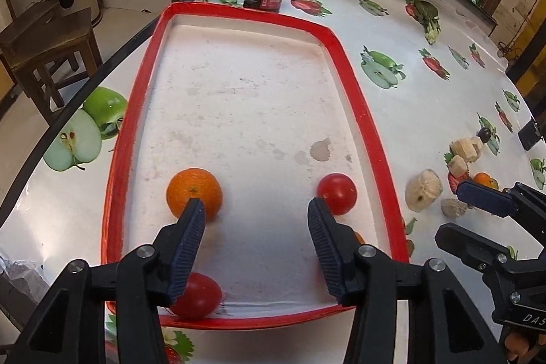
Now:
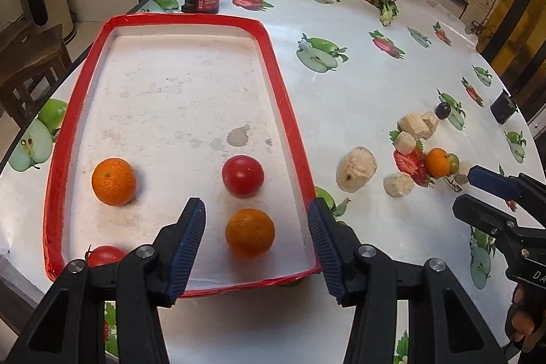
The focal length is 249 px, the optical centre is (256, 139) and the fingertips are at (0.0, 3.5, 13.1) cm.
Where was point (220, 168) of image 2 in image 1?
[310, 185]
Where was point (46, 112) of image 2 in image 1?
[94, 102]
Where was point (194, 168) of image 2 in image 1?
[280, 183]
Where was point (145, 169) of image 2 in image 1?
[226, 181]
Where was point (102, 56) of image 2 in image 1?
[162, 45]
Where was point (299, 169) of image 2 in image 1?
[382, 189]
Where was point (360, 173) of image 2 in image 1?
[431, 195]
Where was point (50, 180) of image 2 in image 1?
[110, 190]
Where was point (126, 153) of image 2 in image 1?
[200, 160]
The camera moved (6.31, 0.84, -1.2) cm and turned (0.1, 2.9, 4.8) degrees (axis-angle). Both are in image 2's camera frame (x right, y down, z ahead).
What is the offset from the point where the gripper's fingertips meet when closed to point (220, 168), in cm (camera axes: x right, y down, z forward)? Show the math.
In image 1: (310, 185)
Lens distortion: small
With the camera's turn undone = (310, 185) rotated by (-0.1, -2.9, -4.8) degrees = (301, 181)
Parallax in x = 301 - 220 = 81 px
Pixels from centre = 301 - 256 = 45 px
Depth = (focal length × move right - pixels from centre × move ahead) / parallax = (249 × 6.31 - 45 × (-1.2)) / 81 = (1571.19 - (-54)) / 81 = 1625.19 / 81 = 20.1 cm
Right of the camera = (x - centre x) × depth / focal length = (220 - 256) × 20.1 / 249 = -2.9 cm
Down from the camera = (y - centre y) × depth / focal length = (168 - 139) × 20.1 / 249 = 2.3 cm
From the fingertips = (right, down, depth) - fingertips = (-2.9, 2.3, 20.1) - (0.0, 3.5, 13.1) = (-2.9, -1.2, 7.0) cm
Is that point where the fingertips would close? no
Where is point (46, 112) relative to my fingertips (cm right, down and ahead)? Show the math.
In image 1: (94, 102)
Lens distortion: too large to triangulate
Depth ≈ 18.8 cm
Right of the camera ≈ -21.8 cm
Down from the camera ≈ -2.9 cm
From the fingertips = (right, down, depth) - fingertips = (-21.8, -2.9, 18.8) - (0.0, 3.5, 13.1) = (-21.8, -6.4, 5.7) cm
Is that point where the fingertips would close? no
